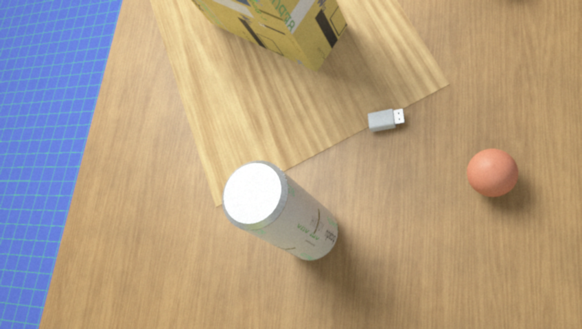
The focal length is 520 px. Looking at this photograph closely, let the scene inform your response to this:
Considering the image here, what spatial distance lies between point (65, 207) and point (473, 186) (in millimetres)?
1742

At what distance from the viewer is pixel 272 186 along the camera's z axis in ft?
1.22

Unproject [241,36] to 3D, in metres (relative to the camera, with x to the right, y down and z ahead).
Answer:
(-0.057, -0.148, 0.600)

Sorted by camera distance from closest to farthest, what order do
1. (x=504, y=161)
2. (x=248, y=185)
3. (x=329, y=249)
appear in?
(x=248, y=185) → (x=504, y=161) → (x=329, y=249)

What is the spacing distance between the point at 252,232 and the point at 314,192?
13.9 cm

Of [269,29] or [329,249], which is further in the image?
[269,29]

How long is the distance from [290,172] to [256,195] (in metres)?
0.15

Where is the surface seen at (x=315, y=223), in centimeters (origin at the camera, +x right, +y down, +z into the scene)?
(2.0, 4.8, 42.3)

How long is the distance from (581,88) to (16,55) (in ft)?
7.77

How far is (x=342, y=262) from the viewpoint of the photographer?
472 mm

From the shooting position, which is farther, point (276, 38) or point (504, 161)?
point (276, 38)

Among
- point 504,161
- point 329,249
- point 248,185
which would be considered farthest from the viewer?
point 329,249

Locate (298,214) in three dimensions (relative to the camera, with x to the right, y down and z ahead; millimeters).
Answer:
(5, 38, 390)

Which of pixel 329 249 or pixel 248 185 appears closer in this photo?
pixel 248 185

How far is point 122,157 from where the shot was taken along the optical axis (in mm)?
610

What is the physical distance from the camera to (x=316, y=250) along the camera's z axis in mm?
455

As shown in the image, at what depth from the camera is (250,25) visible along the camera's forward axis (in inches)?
21.12

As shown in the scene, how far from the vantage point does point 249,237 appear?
51.5cm

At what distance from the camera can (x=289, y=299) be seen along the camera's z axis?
47.9 centimetres

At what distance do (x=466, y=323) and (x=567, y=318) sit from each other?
73 mm

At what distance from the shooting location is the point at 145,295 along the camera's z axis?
536 mm

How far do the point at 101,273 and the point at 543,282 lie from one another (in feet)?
1.42

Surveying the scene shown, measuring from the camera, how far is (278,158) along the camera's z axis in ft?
1.74
